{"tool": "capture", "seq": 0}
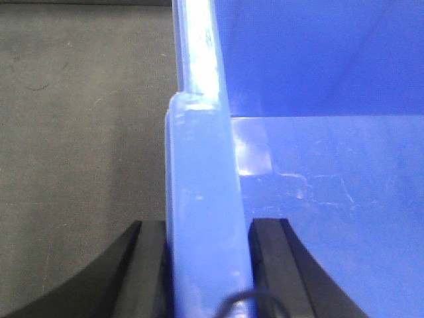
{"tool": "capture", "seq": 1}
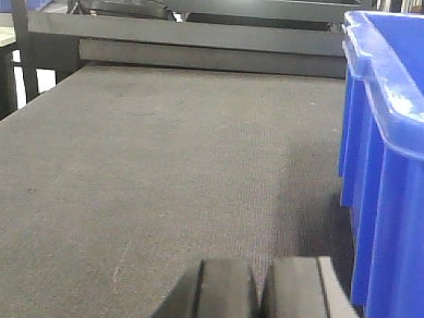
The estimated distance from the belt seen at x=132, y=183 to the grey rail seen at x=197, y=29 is 49 cm.
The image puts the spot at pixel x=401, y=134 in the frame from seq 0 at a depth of 33 cm.
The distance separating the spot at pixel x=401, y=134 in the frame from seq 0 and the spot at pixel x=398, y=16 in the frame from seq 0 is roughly 14 cm.
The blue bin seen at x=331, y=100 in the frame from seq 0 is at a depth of 31 cm.
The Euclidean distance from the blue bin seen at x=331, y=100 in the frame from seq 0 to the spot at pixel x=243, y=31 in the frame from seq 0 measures 13 cm.
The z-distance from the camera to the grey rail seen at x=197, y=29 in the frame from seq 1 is 96 cm.
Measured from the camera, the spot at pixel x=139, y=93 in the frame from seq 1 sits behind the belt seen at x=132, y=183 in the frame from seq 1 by 30 cm.
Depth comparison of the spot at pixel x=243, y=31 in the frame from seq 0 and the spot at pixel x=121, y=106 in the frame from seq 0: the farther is the spot at pixel x=121, y=106 in the frame from seq 0.
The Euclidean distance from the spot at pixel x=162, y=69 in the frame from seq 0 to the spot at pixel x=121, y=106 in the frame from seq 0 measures 13 cm.
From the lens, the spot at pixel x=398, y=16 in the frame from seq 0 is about 23 cm away.
